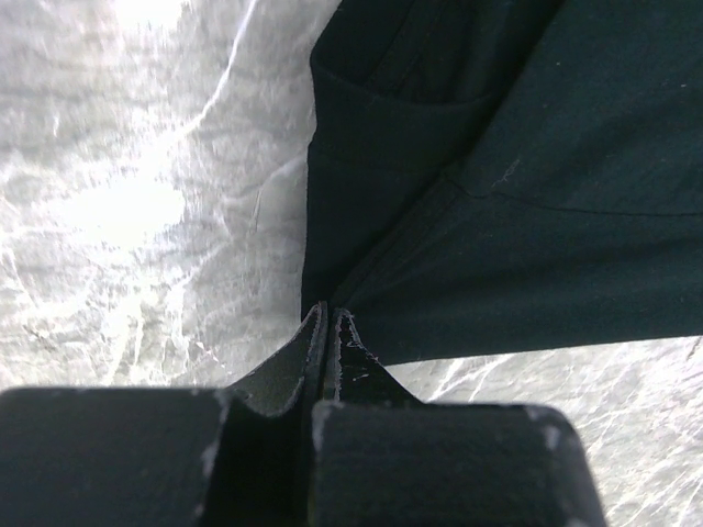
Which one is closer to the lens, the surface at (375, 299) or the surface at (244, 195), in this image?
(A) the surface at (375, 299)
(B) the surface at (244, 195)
(B)

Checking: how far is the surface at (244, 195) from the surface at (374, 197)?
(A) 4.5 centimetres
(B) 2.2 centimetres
(A)

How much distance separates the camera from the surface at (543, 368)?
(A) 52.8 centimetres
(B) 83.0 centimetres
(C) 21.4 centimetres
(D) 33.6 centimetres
(C)

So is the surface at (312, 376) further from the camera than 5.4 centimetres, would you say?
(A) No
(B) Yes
(B)

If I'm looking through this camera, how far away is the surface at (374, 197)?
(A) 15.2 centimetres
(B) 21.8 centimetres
(A)

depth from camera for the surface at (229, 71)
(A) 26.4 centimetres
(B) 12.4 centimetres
(B)

